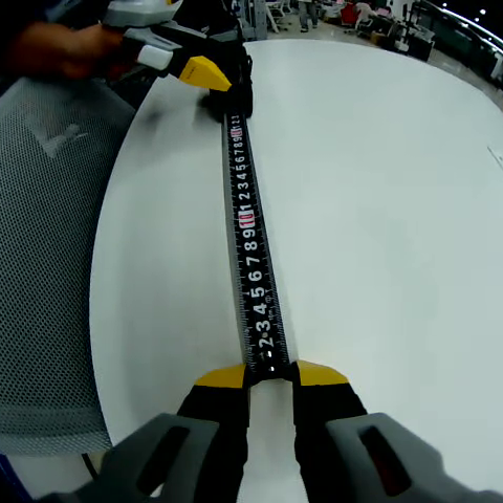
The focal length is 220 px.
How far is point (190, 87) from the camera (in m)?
0.256
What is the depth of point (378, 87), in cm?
24.6
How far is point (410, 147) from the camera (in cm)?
19.3
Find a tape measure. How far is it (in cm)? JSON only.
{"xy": [259, 311], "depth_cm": 12.7}
